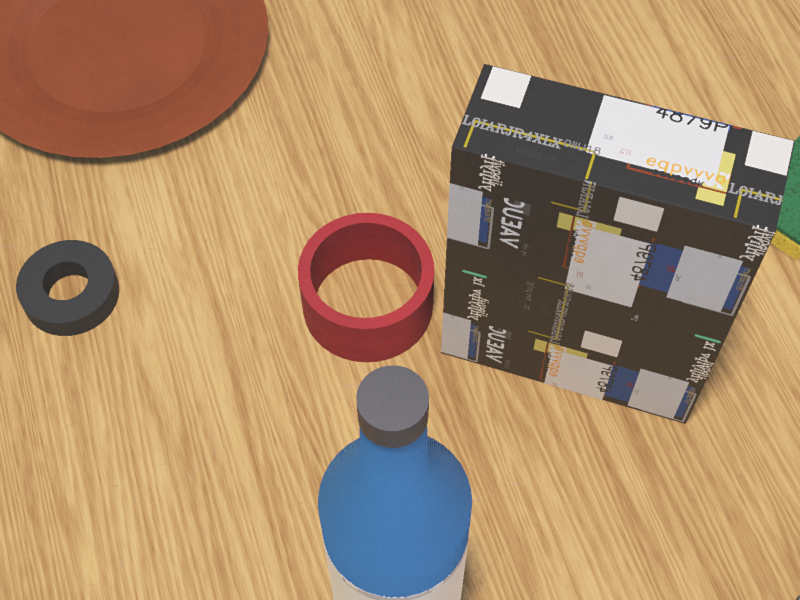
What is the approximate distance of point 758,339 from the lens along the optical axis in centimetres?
85.9

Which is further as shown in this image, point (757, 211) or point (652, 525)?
point (652, 525)

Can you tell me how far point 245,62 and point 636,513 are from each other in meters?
0.46

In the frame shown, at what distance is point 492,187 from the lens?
0.67 meters

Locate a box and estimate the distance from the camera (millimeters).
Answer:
(602, 239), 678 millimeters

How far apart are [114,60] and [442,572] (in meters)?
0.56

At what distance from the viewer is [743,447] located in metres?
0.82

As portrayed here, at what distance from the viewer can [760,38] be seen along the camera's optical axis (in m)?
1.00

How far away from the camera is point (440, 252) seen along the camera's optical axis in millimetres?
897

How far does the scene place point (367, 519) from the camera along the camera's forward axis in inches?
22.30

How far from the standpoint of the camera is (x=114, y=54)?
0.99 m

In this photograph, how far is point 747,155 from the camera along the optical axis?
0.65 metres

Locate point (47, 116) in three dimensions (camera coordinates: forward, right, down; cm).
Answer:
(95.0, -27.3, -14.2)

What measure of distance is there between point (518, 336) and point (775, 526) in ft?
0.67

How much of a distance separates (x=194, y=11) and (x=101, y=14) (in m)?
0.08

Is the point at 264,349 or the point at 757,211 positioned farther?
the point at 264,349

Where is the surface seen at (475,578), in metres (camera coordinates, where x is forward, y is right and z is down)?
(0.774, 0.048, 0.176)
